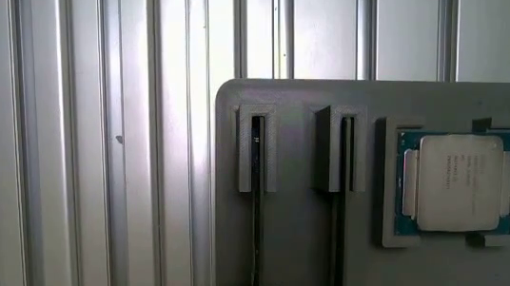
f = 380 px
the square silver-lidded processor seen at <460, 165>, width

0.037 metres

